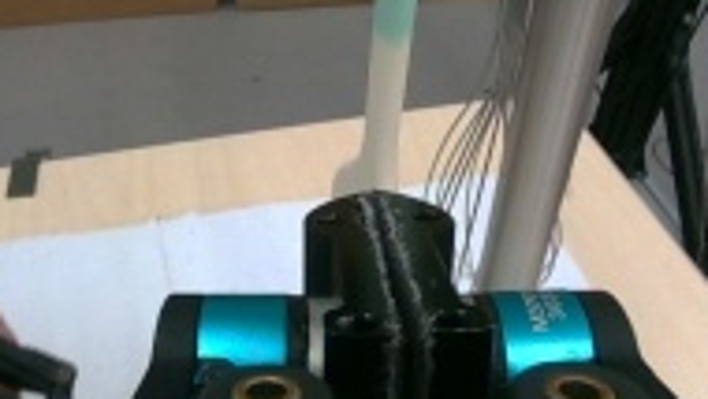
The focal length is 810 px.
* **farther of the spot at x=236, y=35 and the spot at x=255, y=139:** The spot at x=236, y=35.
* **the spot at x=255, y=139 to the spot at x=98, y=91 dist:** 1.186 meters.
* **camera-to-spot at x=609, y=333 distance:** 0.088 meters.
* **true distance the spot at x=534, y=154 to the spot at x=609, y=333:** 0.138 meters.
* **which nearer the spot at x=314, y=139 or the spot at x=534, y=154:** The spot at x=534, y=154.
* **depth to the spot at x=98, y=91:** 1.713 meters.
